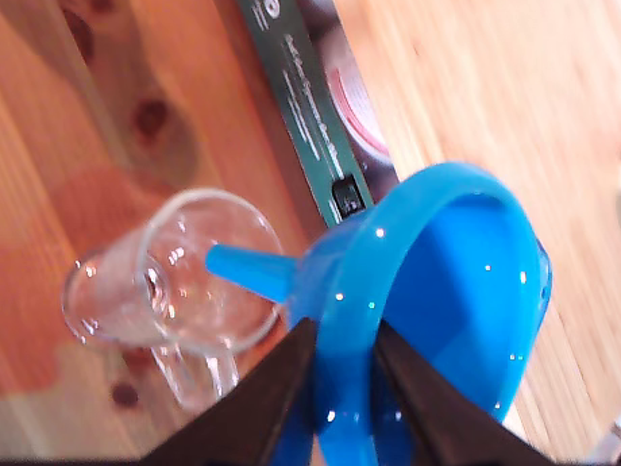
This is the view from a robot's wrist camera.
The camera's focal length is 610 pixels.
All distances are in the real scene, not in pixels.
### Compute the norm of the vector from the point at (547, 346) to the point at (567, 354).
0.7 inches

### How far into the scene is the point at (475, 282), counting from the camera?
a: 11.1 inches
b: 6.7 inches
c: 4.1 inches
b

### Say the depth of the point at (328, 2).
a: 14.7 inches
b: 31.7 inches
a

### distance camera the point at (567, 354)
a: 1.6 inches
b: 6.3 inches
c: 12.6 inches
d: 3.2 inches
c

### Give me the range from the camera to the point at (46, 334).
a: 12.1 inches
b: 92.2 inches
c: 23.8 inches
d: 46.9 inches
a

